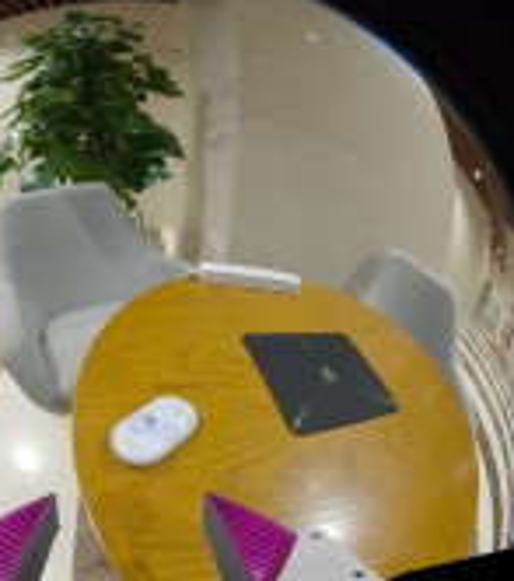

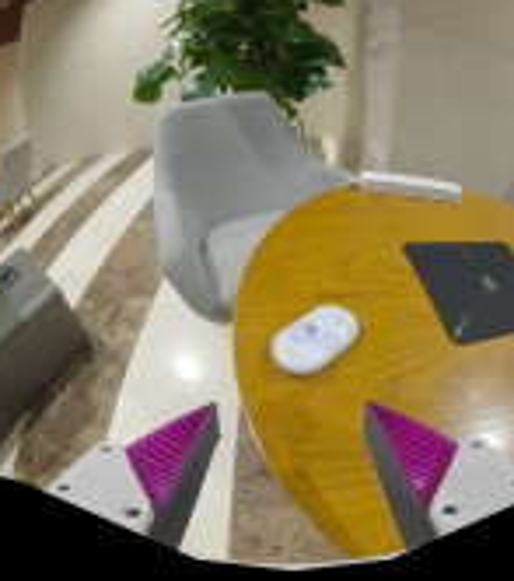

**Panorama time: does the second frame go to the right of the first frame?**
no

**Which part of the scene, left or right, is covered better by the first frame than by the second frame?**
right

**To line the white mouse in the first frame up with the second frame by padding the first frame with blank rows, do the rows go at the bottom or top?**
bottom

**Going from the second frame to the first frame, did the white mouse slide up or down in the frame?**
down

